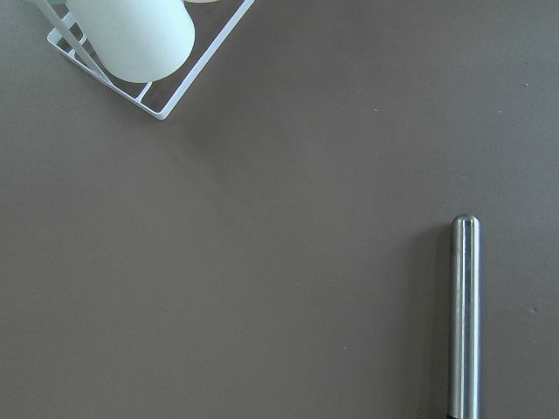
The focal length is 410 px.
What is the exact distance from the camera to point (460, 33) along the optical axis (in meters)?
0.41

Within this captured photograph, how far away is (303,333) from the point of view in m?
0.36

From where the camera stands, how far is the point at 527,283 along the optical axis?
377 mm

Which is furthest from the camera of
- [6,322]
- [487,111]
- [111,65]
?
[487,111]

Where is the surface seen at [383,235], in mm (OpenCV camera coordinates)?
(96, 22, 377)

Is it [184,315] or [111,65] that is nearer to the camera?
[111,65]

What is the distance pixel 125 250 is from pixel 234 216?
0.10m

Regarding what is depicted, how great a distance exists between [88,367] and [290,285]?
189 millimetres

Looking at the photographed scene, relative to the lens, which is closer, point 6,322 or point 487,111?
point 6,322

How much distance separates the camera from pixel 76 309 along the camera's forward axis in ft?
1.18

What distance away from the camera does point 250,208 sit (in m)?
0.38

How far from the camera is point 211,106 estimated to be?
1.280 feet

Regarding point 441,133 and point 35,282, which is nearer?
point 35,282

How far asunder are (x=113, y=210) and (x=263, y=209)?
0.14 metres

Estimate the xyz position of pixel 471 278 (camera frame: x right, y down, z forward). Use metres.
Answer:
(0.171, 0.059, 0.363)

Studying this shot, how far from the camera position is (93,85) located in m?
0.39

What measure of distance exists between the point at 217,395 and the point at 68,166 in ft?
0.81

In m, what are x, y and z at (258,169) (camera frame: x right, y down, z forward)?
(-0.021, -0.040, 0.383)

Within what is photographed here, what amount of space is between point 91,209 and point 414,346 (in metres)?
0.32

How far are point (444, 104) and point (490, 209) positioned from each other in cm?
11.1

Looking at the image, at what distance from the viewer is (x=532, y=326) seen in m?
0.37

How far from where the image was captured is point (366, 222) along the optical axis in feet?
1.24

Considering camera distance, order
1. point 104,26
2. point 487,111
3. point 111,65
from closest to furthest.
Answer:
point 104,26, point 111,65, point 487,111
